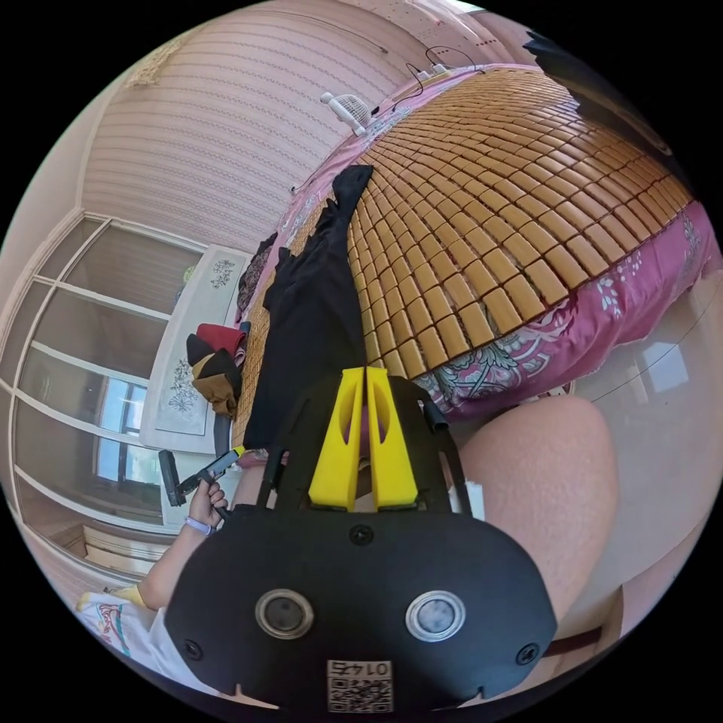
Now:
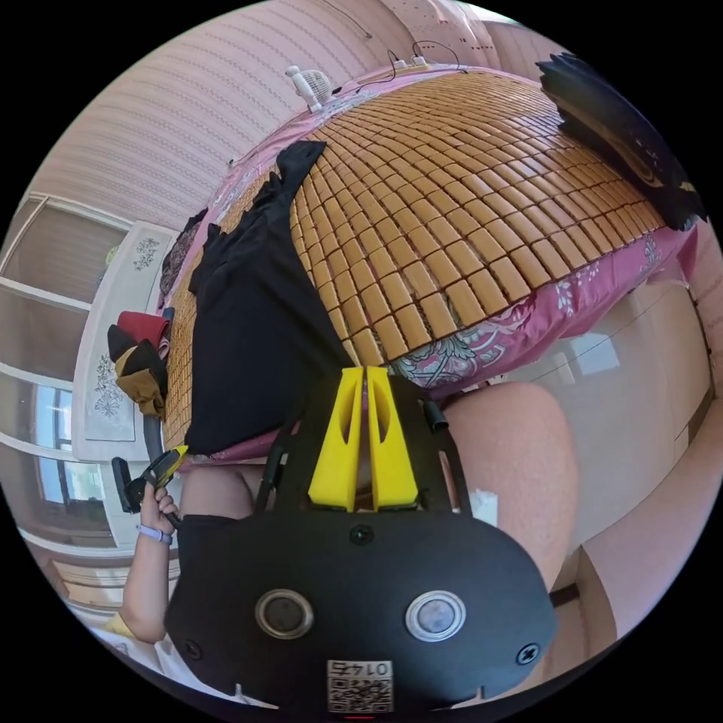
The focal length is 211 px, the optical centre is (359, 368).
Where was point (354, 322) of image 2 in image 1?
[400, 334]
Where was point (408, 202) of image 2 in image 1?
[447, 217]
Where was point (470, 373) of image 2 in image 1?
[514, 383]
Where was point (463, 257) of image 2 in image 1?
[499, 264]
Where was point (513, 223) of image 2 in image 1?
[546, 223]
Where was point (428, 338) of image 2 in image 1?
[467, 347]
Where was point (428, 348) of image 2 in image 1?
[468, 357]
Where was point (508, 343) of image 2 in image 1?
[553, 351]
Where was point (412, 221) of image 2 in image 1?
[451, 235]
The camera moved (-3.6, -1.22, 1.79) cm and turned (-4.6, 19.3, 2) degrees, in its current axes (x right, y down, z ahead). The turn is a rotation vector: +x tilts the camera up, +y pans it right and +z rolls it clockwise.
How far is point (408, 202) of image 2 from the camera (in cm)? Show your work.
In image 1: (447, 217)
Lens distortion: too large to triangulate
Depth by eye ~ 25.7 cm
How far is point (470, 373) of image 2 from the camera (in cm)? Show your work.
In image 1: (514, 383)
Lens distortion: too large to triangulate
Depth by eye ~ 25.4 cm
